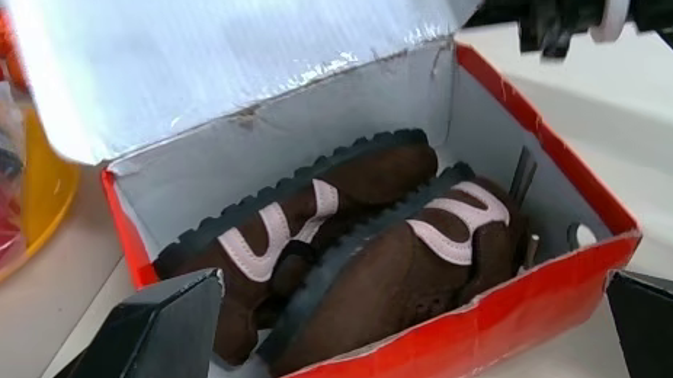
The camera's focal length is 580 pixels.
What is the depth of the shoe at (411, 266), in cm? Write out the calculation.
True size ≈ 14.5 cm
Endpoints: (266, 360), (512, 202)
Size in pixels = √((512 − 266)² + (360 − 202)²) = 292 px
Depth = focal length × true size ÷ size in pixels = 580 × 14.5 ÷ 292 = 28.8 cm
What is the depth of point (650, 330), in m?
0.089
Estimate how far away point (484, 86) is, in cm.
32.8
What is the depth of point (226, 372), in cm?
29.1
